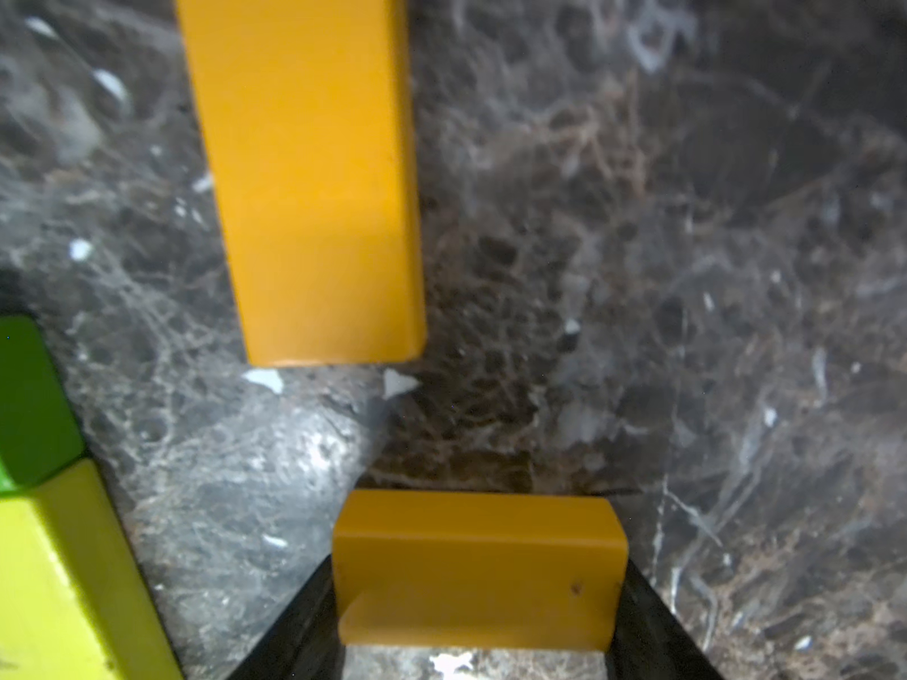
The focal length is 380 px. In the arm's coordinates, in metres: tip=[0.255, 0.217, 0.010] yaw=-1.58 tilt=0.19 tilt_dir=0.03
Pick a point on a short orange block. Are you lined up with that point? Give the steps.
Short orange block: at (477, 541)
Spot straight below the gripper: (474, 562)
Error right in the image ≈ 0.001 m
Error up in the image ≈ 0.018 m
Image right, in the arm's axes = (cos(yaw), sin(yaw)) = (cos(-1.58), sin(-1.58)) = (-0.009, -1.000)
Image up, in the arm's axes = (-sin(yaw), cos(yaw)) = (1.000, -0.009)
Move = error right × image right + error up × image up = 0.001 × (-0.009, -1.000) + 0.018 × (1.000, -0.009) = (0.018, -0.001) m
Target = tip + move = (0.255, 0.217) + (0.018, -0.001) = (0.273, 0.216) m
Length of the move = √(0.018² + (-0.001)²) = 0.018 m
Lined up (within 0.02 m)? 0.018 < 0.02, so yes
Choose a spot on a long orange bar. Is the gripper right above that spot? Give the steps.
Long orange bar: at (309, 177)
Spot straight below the gripper: (474, 562)
Error right in the image ≈ -0.025 m
Error up in the image ≈ 0.081 m
Image right, in the arm's axes = (cos(yaw), sin(yaw)) = (cos(-1.58), sin(-1.58)) = (-0.009, -1.000)
Image up, in the arm's axes = (-sin(yaw), cos(yaw)) = (1.000, -0.009)
Move = error right × image right + error up × image up = -0.025 × (-0.009, -1.000) + 0.081 × (1.000, -0.009) = (0.081, 0.024) m
Target = tip + move = (0.255, 0.217) + (0.081, 0.024) = (0.336, 0.241) m
Length of the move = √(0.081² + 0.024²) = 0.084 m
Lined up (within 0.02 m)? 0.084 ≥ 0.02, so no
